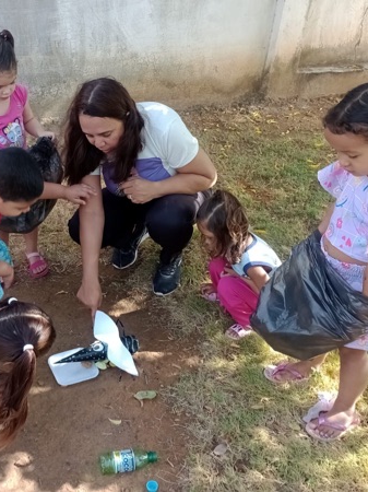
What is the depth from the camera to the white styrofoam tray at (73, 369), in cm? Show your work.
Edges: (53, 376), (95, 364)
Actual size parallel to the image plane ≈ 20.3 cm
Size in pixels = sqrt((95 - 53)^2 + (376 - 364)^2) = 44 px
Focal length ≈ 550 px
Distance = focal length * actual size / size in pixels = 550 * 20.3 / 44 = 253.8 cm
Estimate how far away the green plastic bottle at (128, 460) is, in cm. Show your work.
Edges: (99, 464), (157, 456)
Actual size parallel to the image plane ≈ 23.1 cm
Size in pixels = sqrt((157 - 99)^2 + (464 - 456)^2) = 59 px
Distance = focal length * actual size / size in pixels = 550 * 23.1 / 59 = 215.3 cm
